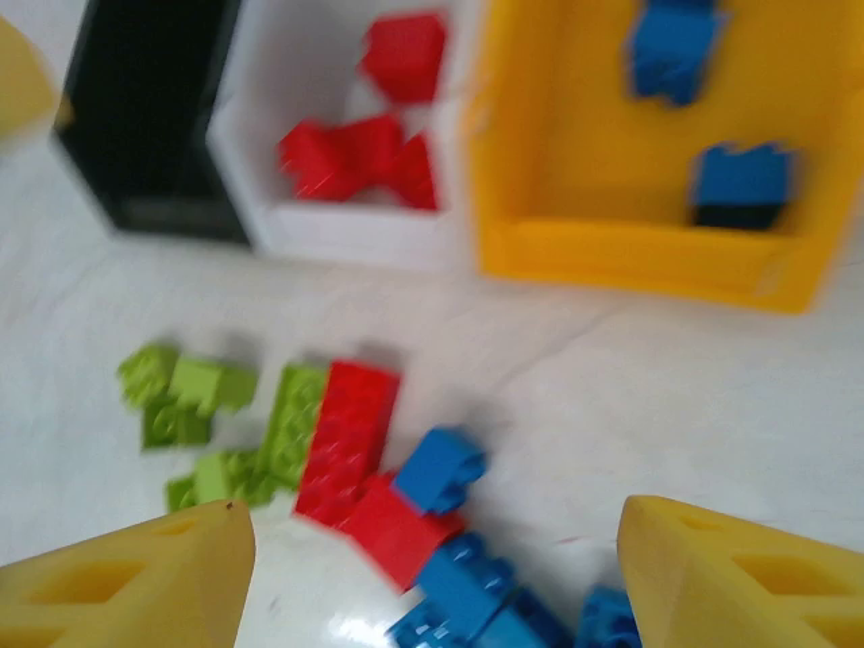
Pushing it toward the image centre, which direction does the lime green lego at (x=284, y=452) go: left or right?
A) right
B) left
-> A
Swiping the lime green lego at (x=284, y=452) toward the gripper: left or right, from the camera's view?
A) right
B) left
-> A
